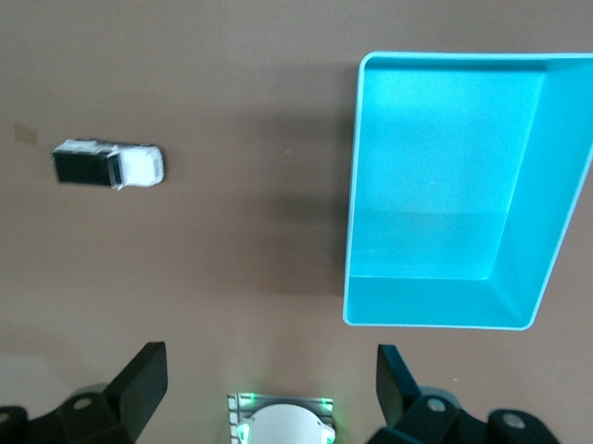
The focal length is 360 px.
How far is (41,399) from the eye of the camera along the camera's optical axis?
2.279 ft

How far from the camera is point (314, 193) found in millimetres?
497

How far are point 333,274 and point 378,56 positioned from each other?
320 millimetres

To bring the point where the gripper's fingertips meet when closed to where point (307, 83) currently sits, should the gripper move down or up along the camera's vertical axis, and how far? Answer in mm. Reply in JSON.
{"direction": "up", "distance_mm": 231}

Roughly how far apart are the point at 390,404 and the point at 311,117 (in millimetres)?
385

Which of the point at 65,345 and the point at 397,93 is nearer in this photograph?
the point at 397,93

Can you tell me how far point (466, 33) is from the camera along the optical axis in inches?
16.08

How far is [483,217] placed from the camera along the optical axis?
499 millimetres

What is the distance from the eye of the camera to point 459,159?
1.532 ft

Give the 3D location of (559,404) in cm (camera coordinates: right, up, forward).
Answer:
(47.0, -32.8, 64.2)

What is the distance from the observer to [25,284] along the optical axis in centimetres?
58.2

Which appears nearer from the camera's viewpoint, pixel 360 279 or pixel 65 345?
pixel 360 279

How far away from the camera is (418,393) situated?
0.12m

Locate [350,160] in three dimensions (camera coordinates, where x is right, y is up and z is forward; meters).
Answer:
(0.069, 0.084, 0.476)

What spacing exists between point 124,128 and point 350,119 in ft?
0.97

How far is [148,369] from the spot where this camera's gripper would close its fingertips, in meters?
0.06

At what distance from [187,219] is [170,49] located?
225 millimetres

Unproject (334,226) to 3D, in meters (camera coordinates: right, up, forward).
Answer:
(0.051, -0.004, 0.516)

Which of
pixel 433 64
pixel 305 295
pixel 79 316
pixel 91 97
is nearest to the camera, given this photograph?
pixel 433 64

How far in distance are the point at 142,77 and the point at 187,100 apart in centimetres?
6.1

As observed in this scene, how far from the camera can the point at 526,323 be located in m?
0.45

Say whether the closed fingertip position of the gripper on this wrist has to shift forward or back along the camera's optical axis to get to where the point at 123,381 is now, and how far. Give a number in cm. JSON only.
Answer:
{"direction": "back", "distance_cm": 4.6}

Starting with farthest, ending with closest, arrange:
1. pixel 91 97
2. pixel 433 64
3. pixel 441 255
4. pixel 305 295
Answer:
pixel 305 295
pixel 441 255
pixel 91 97
pixel 433 64

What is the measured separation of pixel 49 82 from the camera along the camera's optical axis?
1.481ft

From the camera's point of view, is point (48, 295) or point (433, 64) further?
point (48, 295)

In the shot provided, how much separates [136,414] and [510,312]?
19.36 inches

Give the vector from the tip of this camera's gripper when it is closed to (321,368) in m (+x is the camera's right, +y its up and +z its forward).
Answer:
(0.050, -0.197, 0.467)
